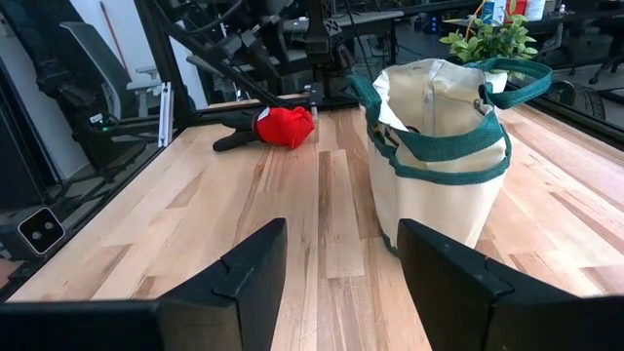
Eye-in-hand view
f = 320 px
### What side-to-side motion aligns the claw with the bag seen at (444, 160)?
Roughly 78 millimeters to the right.

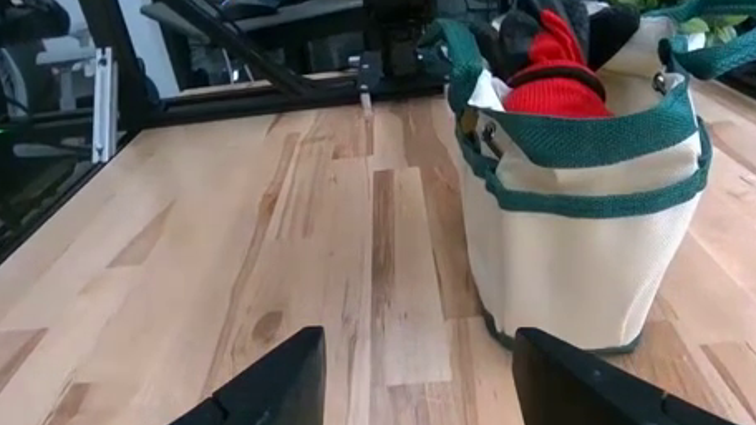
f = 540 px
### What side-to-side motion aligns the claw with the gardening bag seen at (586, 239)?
Roughly 79 millimeters to the right.

